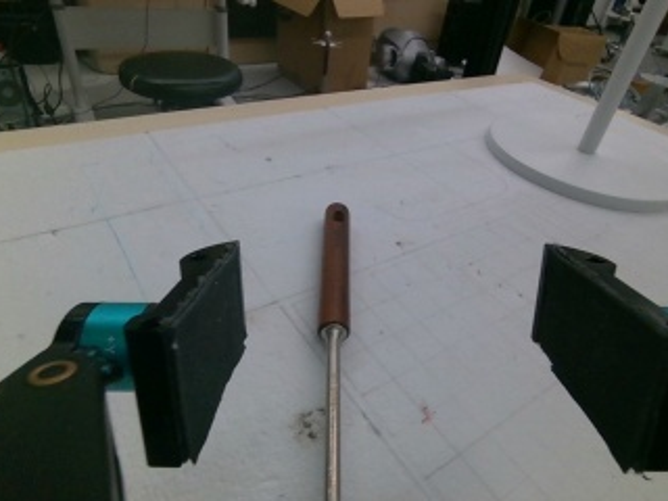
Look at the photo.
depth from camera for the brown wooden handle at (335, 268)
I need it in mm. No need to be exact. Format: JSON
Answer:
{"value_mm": 274}
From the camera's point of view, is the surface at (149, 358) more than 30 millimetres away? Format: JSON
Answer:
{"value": true}
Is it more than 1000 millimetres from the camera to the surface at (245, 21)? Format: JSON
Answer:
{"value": true}
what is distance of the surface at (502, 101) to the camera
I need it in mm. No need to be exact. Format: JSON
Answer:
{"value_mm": 619}
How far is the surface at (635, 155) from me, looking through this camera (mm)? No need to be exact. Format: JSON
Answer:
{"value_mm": 484}
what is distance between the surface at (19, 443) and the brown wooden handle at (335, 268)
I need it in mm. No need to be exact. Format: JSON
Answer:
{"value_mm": 225}
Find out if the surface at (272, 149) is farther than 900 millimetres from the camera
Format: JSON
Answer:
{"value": false}
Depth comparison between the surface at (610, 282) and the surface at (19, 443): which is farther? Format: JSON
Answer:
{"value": "surface at (610, 282)"}
